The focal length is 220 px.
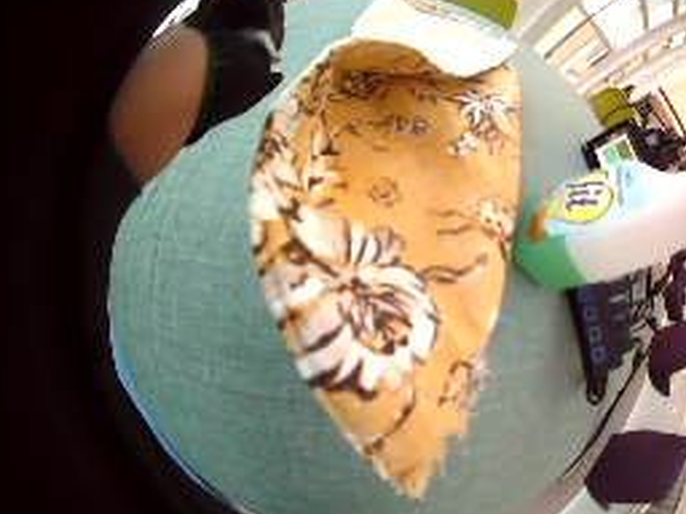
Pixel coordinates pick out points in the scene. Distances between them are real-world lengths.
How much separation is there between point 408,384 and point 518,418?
0.474 feet

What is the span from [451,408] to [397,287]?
6.5 cm

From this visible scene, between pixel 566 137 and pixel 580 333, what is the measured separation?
0.261 m

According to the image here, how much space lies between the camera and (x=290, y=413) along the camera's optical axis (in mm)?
118

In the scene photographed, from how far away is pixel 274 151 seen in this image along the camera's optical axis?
6.8cm

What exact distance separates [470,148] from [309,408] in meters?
0.197

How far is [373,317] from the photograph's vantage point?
7.7 cm

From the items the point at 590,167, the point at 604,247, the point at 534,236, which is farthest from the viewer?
the point at 590,167

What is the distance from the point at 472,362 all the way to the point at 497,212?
0.284 ft

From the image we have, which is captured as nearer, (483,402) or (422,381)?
(422,381)

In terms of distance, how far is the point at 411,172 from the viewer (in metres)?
0.120

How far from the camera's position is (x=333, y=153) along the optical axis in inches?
4.70

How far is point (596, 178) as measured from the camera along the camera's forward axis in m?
0.064

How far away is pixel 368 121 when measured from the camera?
0.130m

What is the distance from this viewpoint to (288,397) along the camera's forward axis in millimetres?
120

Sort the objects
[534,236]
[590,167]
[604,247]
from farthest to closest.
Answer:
1. [590,167]
2. [534,236]
3. [604,247]

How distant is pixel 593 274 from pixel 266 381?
0.702 ft

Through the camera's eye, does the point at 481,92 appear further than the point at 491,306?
Yes

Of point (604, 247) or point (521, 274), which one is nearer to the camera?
point (604, 247)

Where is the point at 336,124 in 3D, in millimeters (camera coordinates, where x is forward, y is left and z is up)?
(126, 10, 83)

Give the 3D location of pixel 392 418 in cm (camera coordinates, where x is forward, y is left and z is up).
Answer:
(5.8, -1.1, -5.3)

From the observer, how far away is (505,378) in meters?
0.112

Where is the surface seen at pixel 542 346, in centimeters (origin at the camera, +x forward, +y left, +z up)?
(11.3, -14.9, -7.8)
